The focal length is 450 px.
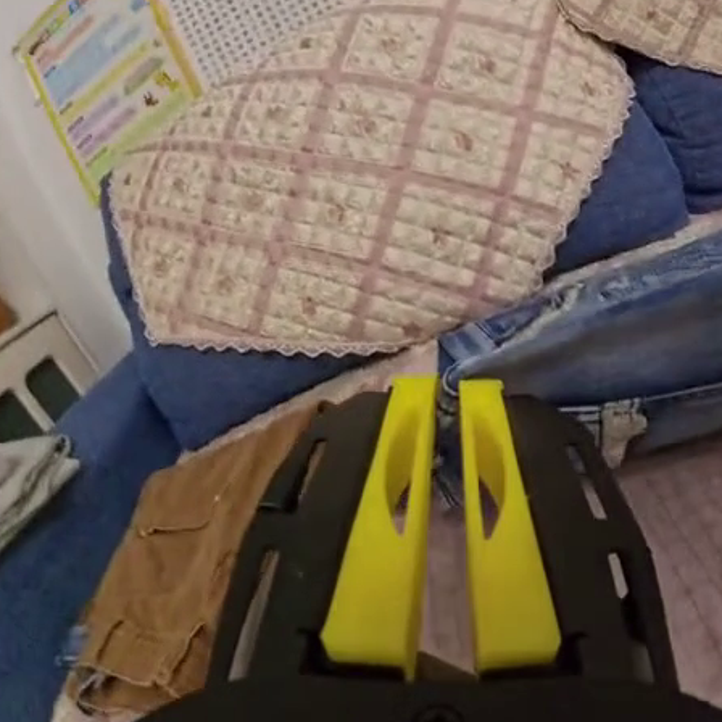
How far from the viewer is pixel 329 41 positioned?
983 millimetres

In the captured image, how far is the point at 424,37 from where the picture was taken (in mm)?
909

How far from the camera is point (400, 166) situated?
0.946 m

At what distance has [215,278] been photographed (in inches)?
44.00

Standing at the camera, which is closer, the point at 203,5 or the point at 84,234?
the point at 203,5

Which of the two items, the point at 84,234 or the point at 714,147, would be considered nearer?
the point at 714,147

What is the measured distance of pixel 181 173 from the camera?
1150mm

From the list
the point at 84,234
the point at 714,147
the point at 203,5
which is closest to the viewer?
the point at 714,147

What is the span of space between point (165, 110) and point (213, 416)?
4.101 ft

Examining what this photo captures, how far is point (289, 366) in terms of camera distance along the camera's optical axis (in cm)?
108.2

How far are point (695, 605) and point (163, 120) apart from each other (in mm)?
2041

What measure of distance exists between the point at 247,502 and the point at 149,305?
29.35 inches

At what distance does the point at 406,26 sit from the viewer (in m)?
0.918

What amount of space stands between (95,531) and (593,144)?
1.413 m

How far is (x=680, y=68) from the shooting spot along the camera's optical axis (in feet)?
2.562

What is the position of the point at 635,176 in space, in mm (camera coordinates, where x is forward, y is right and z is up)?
(846, 600, 427)

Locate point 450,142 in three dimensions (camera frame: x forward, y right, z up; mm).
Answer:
(911, 181, 477)

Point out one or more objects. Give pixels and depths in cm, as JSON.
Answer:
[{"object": "quilted cushions", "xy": [392, 189], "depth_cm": 95.4}]
